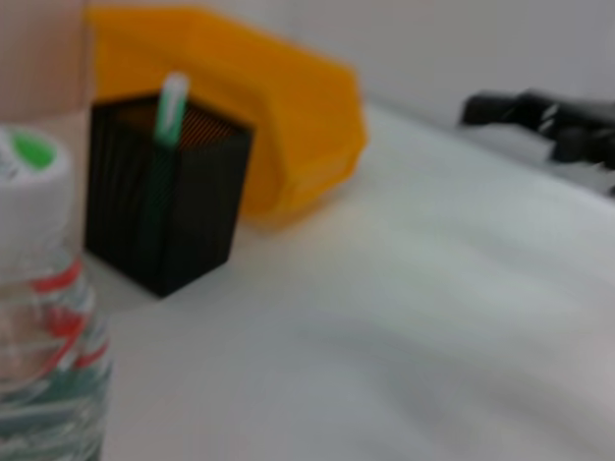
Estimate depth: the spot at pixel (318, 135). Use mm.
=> Maybe 552 millimetres.
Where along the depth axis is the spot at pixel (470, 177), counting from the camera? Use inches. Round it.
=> I'd say 26 inches.
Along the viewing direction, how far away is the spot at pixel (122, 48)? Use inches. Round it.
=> 19 inches, roughly.
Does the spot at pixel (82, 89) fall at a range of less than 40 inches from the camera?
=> Yes
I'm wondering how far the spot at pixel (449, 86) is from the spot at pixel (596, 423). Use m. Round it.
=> Straight line: 0.55 metres.
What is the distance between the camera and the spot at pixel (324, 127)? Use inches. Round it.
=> It's roughly 22 inches from the lens.
